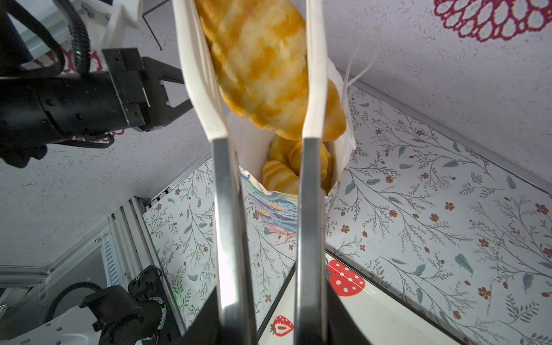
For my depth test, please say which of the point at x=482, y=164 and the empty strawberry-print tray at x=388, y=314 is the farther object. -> The point at x=482, y=164.
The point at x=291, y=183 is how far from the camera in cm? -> 32.0 cm.
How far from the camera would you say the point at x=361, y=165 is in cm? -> 47.3 cm.
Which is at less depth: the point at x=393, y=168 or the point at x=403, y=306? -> The point at x=403, y=306.
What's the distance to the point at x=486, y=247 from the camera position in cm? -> 35.5 cm.
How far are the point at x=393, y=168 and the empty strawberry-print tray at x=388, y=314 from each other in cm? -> 27.7 cm.
